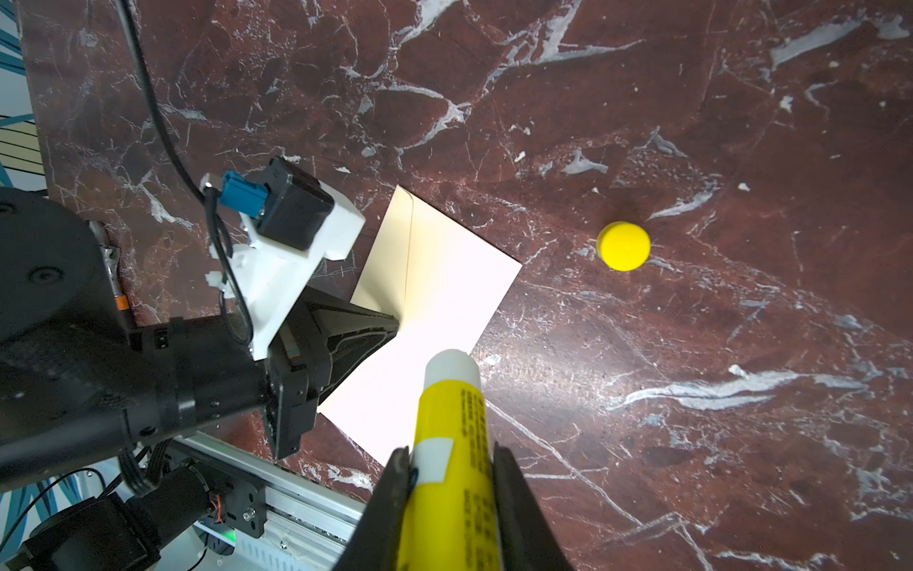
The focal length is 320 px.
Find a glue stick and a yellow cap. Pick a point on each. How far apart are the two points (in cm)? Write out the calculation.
Glue stick: pixel (451, 425), depth ≈ 9.5 cm
Yellow cap: pixel (623, 246), depth ≈ 17.5 cm
Offset in the image plane ≈ 11.0 cm
Depth offset = 17.5 - 9.5 = 8.0 cm
Straight-line distance = √(offset in the image plane² + depth offset²) = √(11.0² + 8.0²) = 13.6 cm
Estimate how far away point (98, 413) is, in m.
0.142
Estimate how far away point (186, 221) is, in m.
0.315
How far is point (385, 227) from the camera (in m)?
0.245
